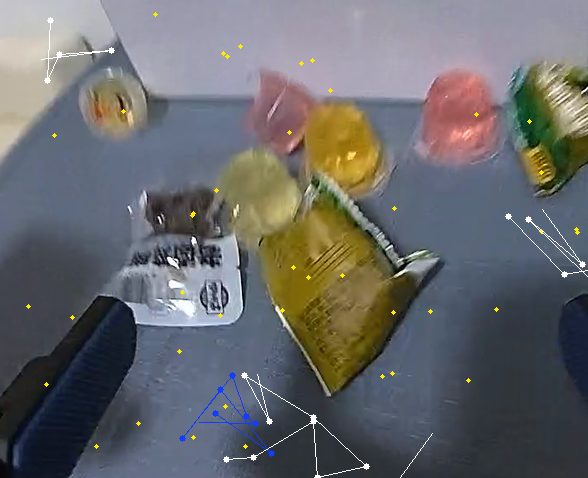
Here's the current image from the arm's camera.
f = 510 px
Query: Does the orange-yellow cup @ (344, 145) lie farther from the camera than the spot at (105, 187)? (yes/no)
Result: No
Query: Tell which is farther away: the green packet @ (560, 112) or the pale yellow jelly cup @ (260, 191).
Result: pale yellow jelly cup
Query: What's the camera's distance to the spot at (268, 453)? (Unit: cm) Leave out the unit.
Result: 17.8
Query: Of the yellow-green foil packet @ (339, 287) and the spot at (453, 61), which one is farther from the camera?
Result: spot at (453, 61)
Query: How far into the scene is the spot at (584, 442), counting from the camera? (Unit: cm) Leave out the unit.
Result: 14.5
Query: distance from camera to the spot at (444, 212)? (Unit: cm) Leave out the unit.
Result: 22.1
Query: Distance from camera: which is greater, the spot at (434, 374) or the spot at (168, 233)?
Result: spot at (168, 233)
